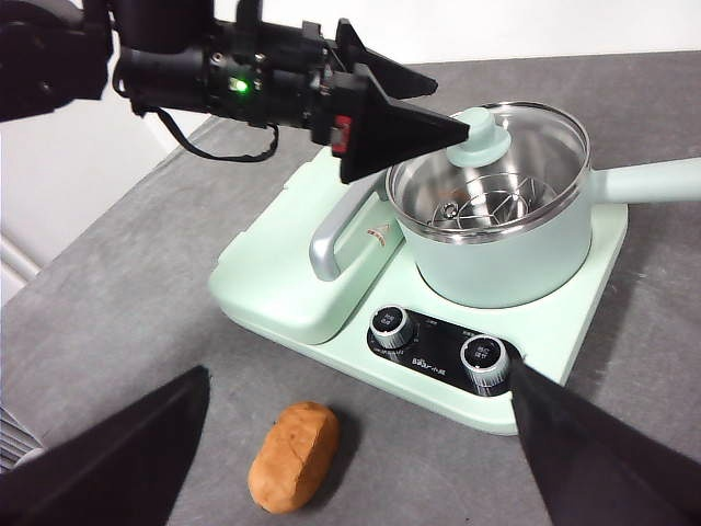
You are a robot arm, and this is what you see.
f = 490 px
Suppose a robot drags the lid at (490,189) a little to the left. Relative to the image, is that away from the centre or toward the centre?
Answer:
toward the centre
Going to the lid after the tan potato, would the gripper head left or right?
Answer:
right
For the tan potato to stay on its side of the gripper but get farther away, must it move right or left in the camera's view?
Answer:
left
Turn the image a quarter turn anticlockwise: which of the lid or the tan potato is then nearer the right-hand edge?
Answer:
the tan potato
